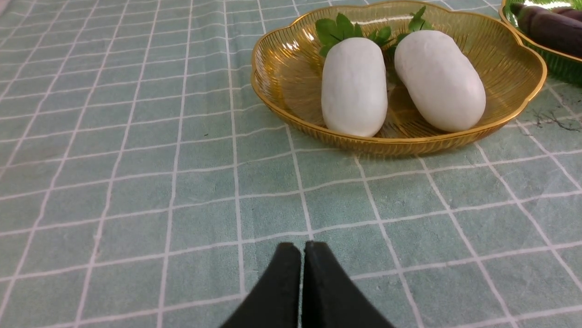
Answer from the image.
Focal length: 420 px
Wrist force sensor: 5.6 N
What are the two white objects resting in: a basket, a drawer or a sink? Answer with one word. Basket
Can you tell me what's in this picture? A dark gripper reaches over a grey-green checked tablecloth towards an amber basket holding two white vegetable-like objects with green leaves, with part of another container holding something dark purple at the top right.
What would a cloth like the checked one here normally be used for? Covering a table
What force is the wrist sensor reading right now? The wrist force sensor is reading 5.6 N.
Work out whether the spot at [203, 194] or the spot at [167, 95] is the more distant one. spot at [167, 95]
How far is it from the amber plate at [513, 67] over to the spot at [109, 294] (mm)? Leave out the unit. 371
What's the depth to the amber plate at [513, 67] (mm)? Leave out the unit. 375
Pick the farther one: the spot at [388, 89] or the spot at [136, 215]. spot at [388, 89]
